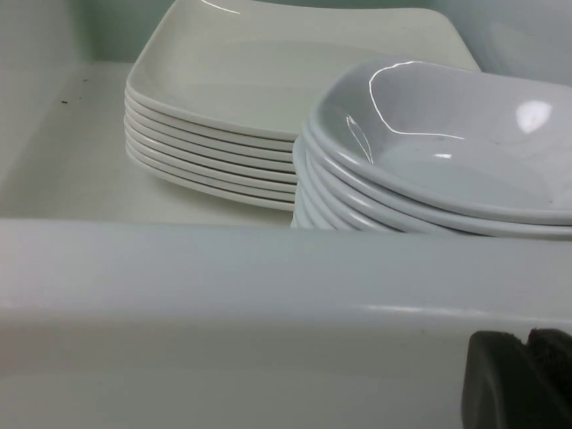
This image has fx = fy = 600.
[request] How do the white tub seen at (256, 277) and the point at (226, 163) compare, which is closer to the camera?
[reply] the white tub seen at (256, 277)
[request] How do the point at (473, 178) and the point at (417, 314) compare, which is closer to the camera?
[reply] the point at (417, 314)
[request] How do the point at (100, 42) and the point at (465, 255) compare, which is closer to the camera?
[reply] the point at (465, 255)
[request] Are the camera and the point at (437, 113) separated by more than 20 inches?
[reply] no
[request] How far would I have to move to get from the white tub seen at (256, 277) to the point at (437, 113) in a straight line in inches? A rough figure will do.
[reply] 7 inches
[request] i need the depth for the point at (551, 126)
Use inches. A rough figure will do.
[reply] 10 inches
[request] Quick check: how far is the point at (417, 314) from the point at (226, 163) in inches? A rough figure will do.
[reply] 9 inches
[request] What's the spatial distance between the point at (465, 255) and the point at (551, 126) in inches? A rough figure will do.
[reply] 6 inches
